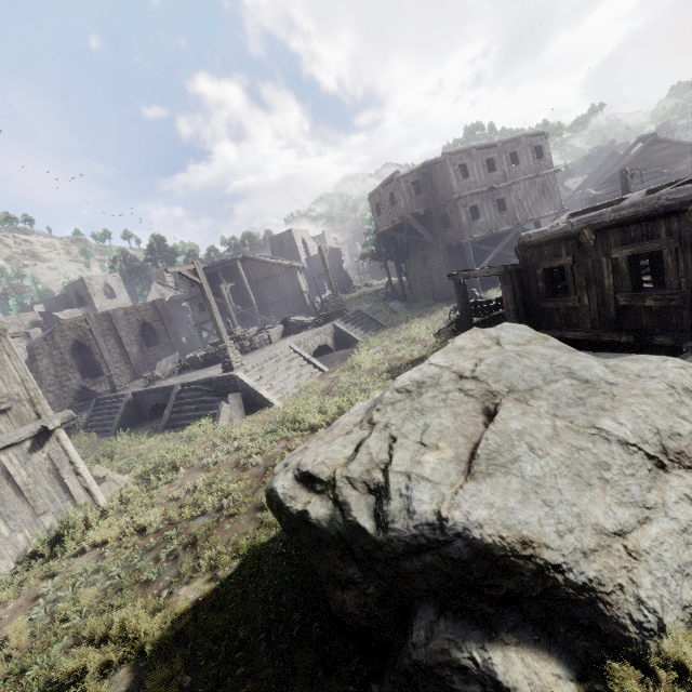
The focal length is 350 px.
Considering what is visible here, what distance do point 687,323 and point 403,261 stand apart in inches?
1006

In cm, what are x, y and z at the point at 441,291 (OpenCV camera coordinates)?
(735, -419, 2656)

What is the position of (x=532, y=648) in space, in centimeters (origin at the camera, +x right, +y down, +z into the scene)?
(166, 268, 307)

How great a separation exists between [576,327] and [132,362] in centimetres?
3845

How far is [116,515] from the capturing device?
8680 millimetres

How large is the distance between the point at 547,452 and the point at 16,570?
10.7 m

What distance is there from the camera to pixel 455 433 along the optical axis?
4.43 metres

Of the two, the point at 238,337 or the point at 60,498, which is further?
the point at 238,337

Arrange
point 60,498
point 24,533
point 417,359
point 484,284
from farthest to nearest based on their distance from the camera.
1. point 484,284
2. point 417,359
3. point 60,498
4. point 24,533

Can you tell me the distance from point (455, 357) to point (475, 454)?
7.18ft

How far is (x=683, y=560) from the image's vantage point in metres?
3.42

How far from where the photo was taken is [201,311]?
3847cm

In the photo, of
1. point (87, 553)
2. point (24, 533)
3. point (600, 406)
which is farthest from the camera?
point (24, 533)

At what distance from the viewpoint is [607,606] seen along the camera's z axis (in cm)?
309

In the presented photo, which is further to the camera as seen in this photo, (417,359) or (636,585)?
(417,359)

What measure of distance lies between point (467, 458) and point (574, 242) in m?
7.96

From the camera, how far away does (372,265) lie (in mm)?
64875

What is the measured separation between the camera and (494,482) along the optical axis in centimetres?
358

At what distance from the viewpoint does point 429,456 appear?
405 cm

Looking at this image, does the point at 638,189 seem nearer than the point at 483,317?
No

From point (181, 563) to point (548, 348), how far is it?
753 centimetres

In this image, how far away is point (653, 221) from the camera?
7.53m

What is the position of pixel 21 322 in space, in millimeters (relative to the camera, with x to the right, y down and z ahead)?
(-48450, -3466, 51594)
